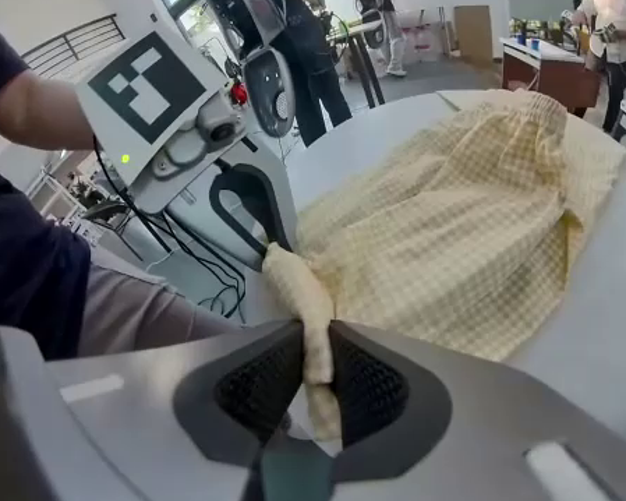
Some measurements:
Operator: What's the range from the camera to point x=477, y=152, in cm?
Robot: 14.3 centimetres
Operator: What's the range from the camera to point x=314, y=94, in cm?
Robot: 101.5 centimetres
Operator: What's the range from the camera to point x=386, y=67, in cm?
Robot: 209.8 centimetres
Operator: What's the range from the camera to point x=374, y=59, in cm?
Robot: 201.1 centimetres
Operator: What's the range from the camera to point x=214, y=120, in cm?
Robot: 11.3 centimetres
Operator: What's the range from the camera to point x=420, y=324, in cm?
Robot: 12.2 centimetres
